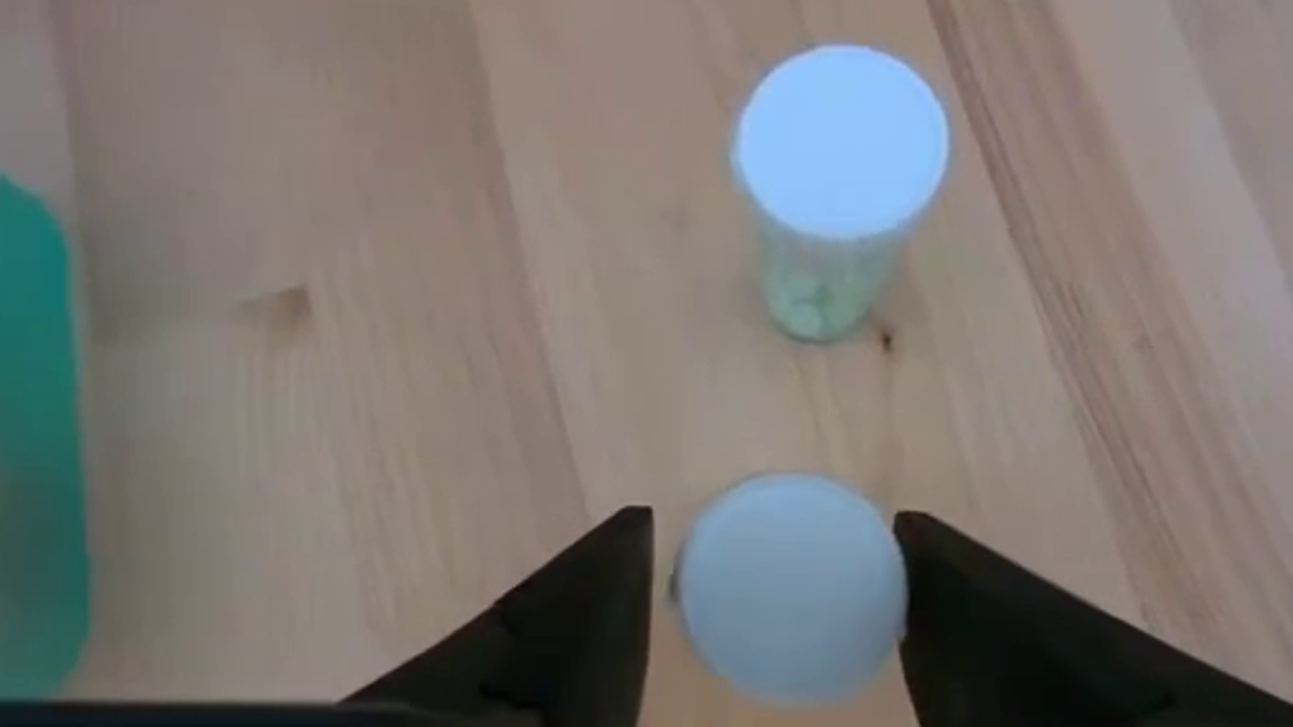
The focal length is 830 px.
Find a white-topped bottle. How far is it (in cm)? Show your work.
Position in the image: (842, 120)
Edges: (735, 134), (909, 234)
Size in the image = √((909 - 735)² + (234 - 134)²) = 201 px
Real size ≈ 2.5 cm
Depth = focal length · real size / size in the image = 830 · 2.5 / 201 = 10.3 cm
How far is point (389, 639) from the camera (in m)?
0.160
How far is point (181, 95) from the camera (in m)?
0.184
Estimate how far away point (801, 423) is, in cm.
16.0
